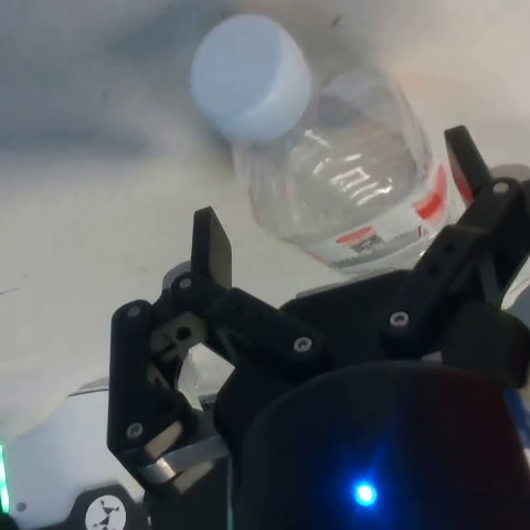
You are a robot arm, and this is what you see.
Which side of the bottle at x=339, y=171 is the inner side, facing the cap at x=251, y=76, in the image, right or left?
=> left
If I tell a helper to swap the bottle at x=339, y=171 with the cap at x=251, y=76, in which direction would they carry the bottle at x=339, y=171 across the image, left or right?
=> left
